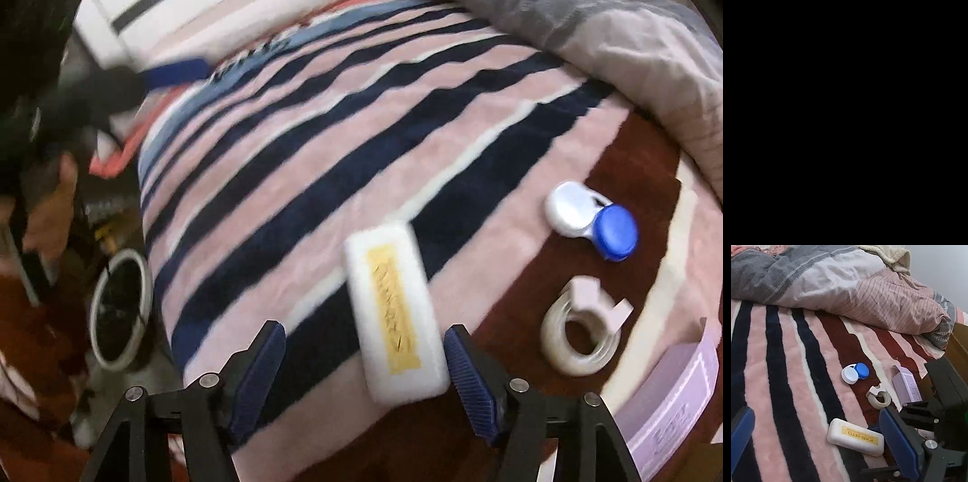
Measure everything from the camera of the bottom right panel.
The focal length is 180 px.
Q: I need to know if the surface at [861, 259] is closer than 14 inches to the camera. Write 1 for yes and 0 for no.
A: 0
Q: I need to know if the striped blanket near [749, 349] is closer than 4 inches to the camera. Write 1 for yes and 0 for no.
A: 0
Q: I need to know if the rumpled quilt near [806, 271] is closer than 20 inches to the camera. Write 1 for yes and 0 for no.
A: 1
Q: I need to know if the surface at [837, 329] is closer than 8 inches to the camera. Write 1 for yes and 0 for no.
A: 0
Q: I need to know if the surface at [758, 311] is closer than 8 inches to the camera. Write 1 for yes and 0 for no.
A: 0
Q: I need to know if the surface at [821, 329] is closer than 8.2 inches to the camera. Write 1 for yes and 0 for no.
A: 0
